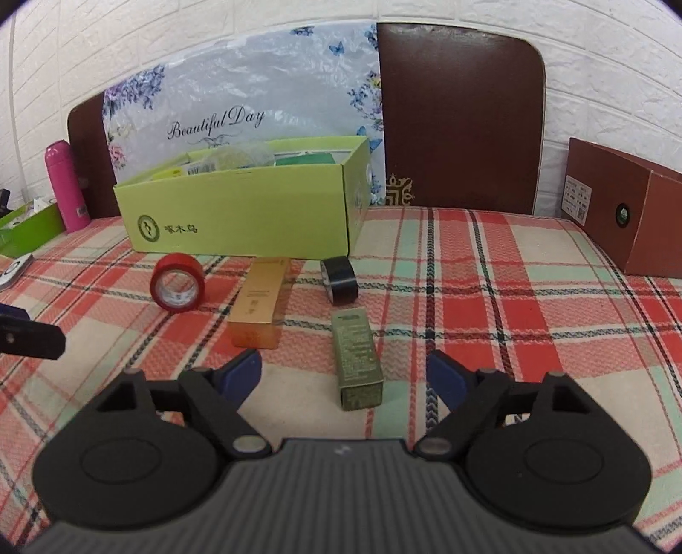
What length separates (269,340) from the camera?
0.653ft

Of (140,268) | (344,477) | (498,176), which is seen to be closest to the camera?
(344,477)

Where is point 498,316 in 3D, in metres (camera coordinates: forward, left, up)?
(0.211, -0.115, -0.030)

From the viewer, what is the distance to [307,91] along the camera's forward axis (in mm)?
352

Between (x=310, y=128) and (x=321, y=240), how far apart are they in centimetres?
18.8

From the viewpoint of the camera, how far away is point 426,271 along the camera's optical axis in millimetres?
267

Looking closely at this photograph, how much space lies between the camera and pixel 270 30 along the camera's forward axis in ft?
1.085

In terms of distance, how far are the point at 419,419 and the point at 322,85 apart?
0.374 m

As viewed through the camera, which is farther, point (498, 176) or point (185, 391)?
point (498, 176)

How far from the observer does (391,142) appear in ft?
1.213

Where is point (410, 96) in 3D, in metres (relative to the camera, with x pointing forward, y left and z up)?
(0.335, -0.084, 0.217)

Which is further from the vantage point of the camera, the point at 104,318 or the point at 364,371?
the point at 104,318

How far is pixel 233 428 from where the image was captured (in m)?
0.062

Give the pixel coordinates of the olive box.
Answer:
[358,361]

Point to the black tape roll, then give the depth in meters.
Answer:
[339,279], 0.226 meters

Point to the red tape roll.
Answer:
[178,287]

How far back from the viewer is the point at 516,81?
292 millimetres

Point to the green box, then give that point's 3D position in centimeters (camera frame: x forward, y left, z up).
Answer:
(243, 212), at (27.7, 9.0, 5.8)

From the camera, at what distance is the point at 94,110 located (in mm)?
402

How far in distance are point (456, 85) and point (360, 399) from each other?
1.174 feet

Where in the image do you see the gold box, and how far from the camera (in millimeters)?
[258,305], 206 millimeters

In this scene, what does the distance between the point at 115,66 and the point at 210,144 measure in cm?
29.7
